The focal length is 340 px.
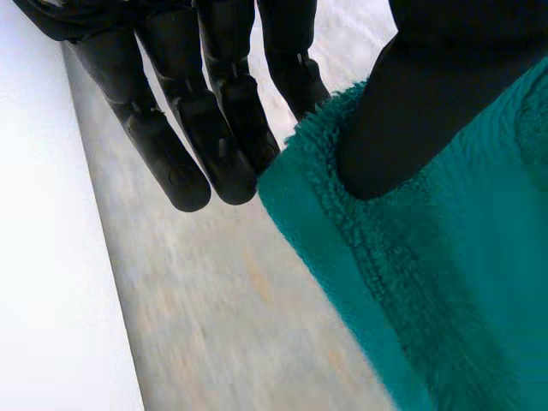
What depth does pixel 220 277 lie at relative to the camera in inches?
21.10

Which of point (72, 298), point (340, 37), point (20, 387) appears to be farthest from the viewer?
point (340, 37)

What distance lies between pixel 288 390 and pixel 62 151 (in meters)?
0.60

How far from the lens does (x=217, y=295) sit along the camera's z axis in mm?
522

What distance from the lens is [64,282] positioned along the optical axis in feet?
1.65

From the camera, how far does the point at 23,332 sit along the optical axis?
412 millimetres

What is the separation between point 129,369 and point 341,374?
1.073 feet

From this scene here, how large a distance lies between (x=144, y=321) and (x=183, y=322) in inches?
2.74

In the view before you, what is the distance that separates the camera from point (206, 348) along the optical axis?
0.49 metres

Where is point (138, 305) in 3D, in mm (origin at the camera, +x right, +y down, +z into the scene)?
(-225, 160, 551)

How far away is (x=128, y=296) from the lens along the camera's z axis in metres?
0.57

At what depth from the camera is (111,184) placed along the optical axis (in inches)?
27.71

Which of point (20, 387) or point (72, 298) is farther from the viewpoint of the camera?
point (72, 298)

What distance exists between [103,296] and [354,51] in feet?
2.00

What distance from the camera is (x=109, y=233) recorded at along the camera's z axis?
2.095ft

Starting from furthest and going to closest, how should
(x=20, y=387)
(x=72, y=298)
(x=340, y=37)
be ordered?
1. (x=340, y=37)
2. (x=72, y=298)
3. (x=20, y=387)

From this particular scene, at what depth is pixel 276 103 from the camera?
704 millimetres

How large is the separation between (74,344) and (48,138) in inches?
15.84

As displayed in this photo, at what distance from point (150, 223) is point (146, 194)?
6.8cm

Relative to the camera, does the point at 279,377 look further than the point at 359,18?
No

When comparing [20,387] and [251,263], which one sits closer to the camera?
[20,387]

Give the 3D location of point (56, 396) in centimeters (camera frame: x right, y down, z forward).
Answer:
(-26.8, 23.2, 40.9)

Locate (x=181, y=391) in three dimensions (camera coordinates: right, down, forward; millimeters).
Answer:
(-131, 257, 467)
